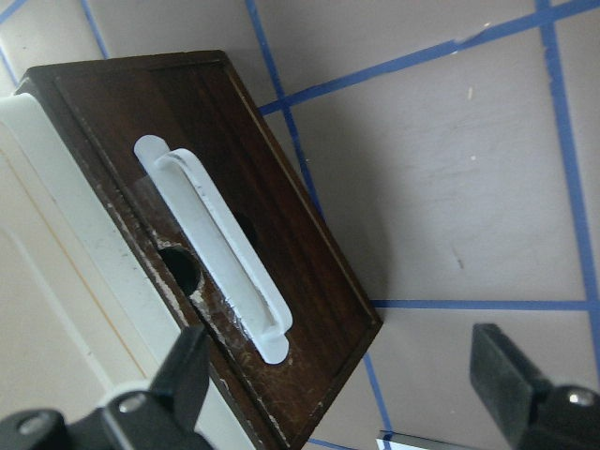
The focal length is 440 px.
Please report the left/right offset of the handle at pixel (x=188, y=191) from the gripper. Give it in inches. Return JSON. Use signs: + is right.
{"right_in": -4.1}
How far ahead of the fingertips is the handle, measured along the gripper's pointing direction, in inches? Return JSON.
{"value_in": 7.0}
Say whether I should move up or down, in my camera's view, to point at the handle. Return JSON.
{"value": "up"}
